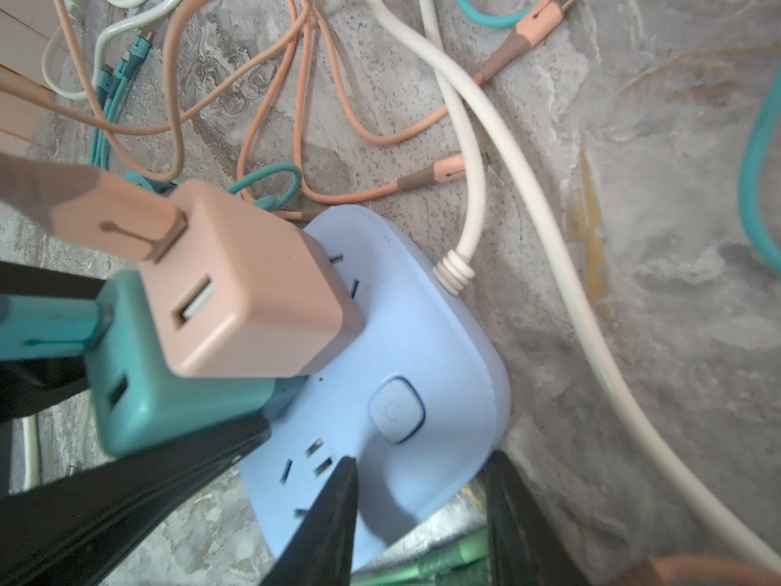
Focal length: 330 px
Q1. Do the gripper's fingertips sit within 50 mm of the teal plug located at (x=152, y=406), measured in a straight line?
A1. nope

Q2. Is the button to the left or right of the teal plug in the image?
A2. right

